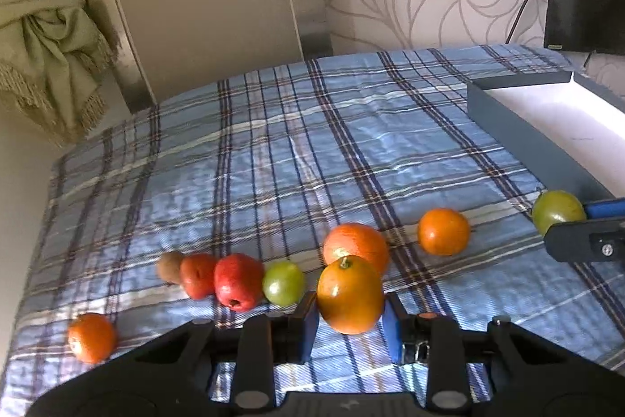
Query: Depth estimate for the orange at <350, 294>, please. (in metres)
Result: 0.129 m
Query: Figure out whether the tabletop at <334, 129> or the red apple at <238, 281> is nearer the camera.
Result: the red apple
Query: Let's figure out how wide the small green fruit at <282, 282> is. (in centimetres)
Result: 2.6 cm
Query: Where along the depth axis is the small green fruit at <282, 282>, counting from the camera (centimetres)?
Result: 18.9 cm
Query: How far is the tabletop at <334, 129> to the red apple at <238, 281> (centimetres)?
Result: 20.7 cm
